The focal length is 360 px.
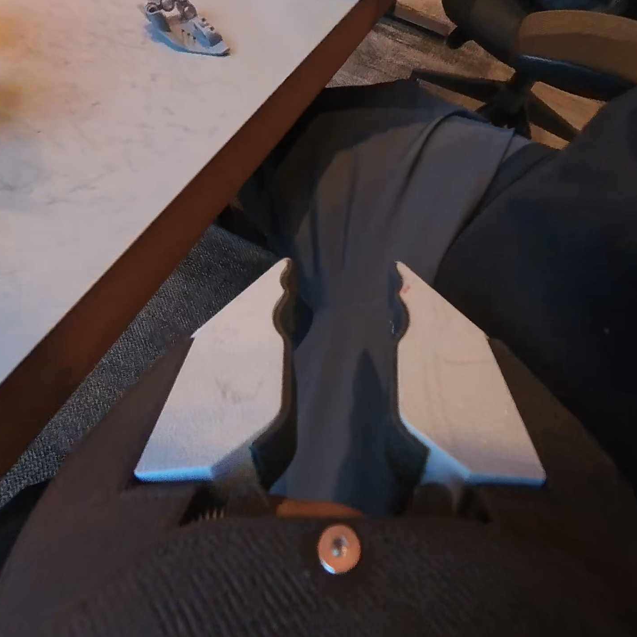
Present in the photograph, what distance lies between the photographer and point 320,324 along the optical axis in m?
0.22

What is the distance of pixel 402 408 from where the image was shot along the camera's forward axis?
7.5 cm

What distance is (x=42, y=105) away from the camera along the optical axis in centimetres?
15.1

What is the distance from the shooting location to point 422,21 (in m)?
1.32

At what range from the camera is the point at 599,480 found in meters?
0.06

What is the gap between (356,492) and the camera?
17.6cm

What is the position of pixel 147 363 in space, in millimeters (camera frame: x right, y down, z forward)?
(-357, 91, 798)

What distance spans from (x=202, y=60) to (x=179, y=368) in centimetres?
16.2

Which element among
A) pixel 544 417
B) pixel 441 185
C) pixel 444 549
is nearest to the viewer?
pixel 444 549

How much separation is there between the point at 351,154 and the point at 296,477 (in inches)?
8.70

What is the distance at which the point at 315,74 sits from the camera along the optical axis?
0.20 m

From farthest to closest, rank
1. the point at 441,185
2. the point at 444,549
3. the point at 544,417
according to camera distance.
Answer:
the point at 441,185, the point at 544,417, the point at 444,549

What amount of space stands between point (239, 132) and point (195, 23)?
0.07 meters

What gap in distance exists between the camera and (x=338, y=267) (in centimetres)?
23.9

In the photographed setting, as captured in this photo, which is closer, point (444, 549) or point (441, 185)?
point (444, 549)

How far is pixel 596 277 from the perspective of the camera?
0.400ft

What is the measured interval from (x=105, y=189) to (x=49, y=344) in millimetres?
60

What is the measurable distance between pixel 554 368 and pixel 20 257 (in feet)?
0.64

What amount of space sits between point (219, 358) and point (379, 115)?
26.7cm

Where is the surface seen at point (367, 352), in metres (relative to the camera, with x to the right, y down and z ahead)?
(0.029, 0.018, 0.206)

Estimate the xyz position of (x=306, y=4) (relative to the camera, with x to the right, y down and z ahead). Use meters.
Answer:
(-0.006, -0.184, 0.199)
